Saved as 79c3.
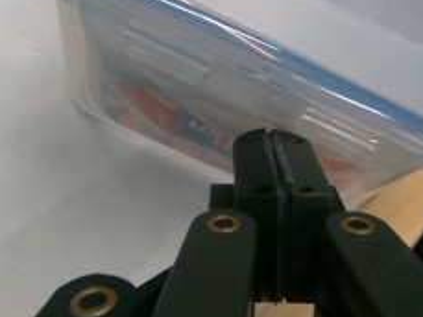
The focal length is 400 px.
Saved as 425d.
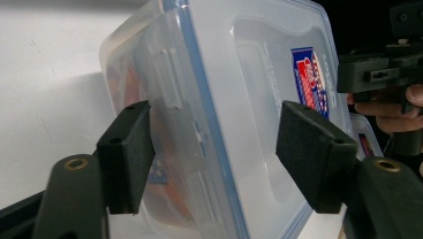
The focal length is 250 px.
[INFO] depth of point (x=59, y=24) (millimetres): 139
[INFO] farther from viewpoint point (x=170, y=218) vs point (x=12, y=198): point (x=170, y=218)
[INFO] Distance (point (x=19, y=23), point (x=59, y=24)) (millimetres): 20
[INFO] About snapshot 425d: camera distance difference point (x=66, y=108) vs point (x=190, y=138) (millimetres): 34
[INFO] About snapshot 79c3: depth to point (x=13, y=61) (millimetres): 147
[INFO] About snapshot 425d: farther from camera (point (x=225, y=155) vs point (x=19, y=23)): point (x=19, y=23)
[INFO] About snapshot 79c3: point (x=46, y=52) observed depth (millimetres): 153
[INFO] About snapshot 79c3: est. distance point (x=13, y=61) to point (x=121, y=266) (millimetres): 83
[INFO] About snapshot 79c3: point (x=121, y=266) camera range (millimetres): 124
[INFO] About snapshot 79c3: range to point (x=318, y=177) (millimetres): 86
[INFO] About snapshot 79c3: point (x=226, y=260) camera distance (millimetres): 66
